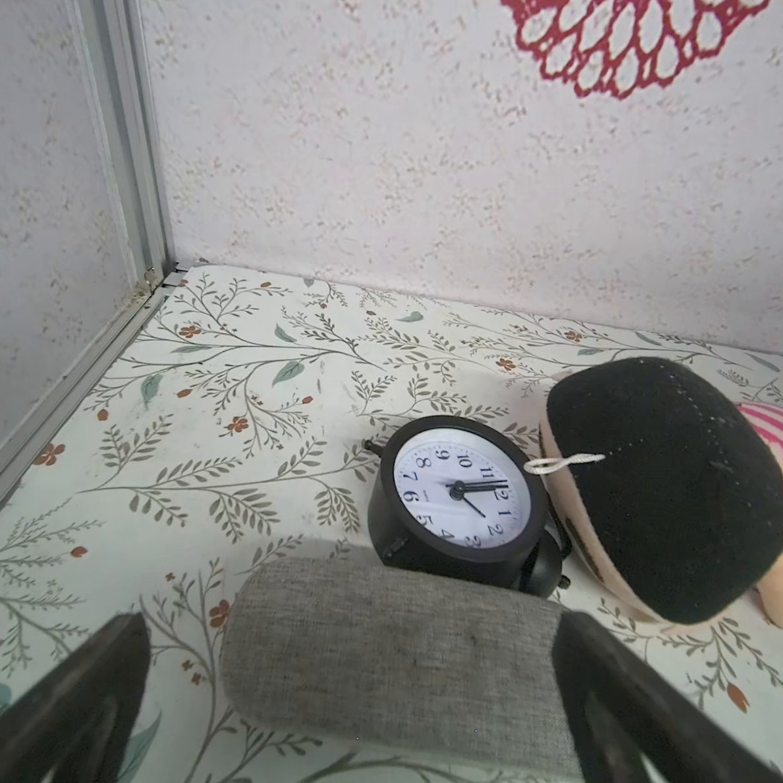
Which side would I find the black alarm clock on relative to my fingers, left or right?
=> right
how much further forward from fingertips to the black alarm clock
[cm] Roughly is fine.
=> 10
